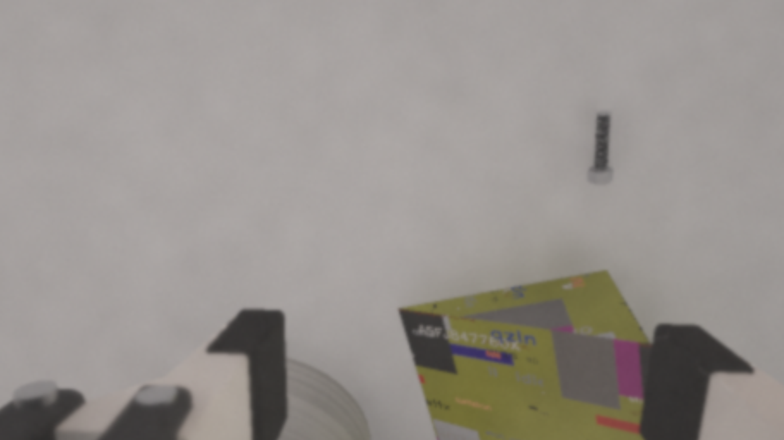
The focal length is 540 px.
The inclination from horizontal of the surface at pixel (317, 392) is 88 deg.
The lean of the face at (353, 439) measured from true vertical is 2 deg.
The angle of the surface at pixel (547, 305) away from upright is 0 deg.
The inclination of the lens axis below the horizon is 67 deg.
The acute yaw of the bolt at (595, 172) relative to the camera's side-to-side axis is 84 deg.
